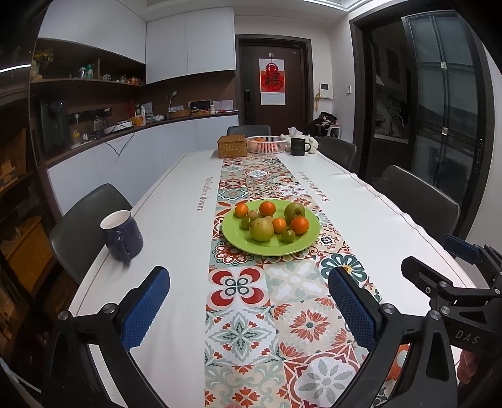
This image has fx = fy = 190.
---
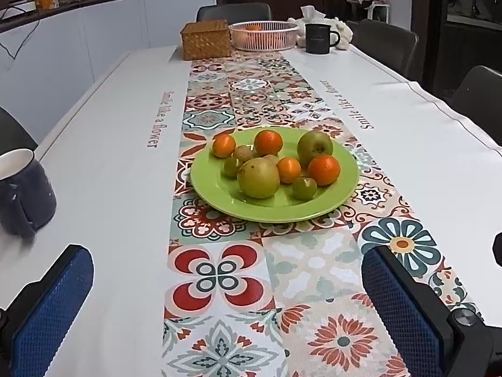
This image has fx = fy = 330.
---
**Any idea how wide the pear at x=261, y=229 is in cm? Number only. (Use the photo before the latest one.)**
4.9

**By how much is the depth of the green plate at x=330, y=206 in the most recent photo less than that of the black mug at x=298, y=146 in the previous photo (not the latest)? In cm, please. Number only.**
67.4

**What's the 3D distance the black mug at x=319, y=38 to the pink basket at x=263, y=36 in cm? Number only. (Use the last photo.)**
18.8

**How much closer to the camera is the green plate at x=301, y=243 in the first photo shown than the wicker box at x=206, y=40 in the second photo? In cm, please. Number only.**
65.0

